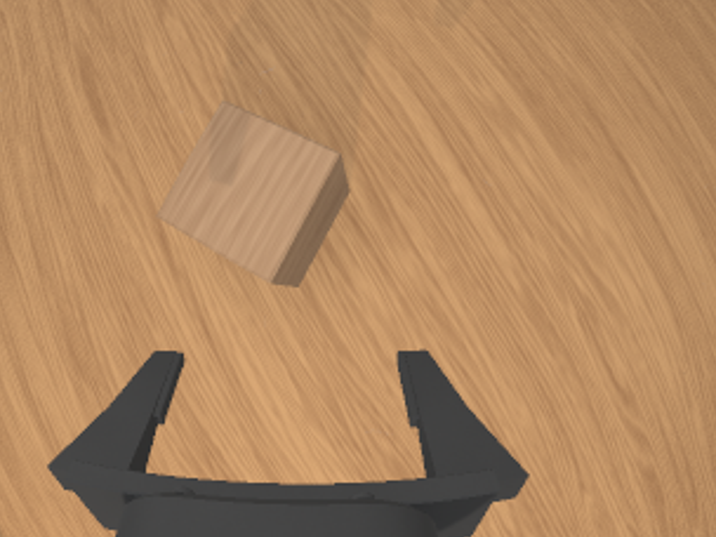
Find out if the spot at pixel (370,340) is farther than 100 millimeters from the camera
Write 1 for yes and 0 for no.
1
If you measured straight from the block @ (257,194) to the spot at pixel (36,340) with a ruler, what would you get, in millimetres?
I get 196 millimeters.
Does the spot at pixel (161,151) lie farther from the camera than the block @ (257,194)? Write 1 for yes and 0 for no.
1
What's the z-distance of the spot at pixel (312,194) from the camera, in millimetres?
About 157 millimeters.
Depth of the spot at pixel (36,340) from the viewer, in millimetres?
The spot at pixel (36,340) sits about 222 millimeters away.
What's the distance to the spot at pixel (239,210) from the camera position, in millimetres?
158 millimeters or so.
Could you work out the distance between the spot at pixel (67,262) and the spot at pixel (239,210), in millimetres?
My estimate is 151 millimeters.
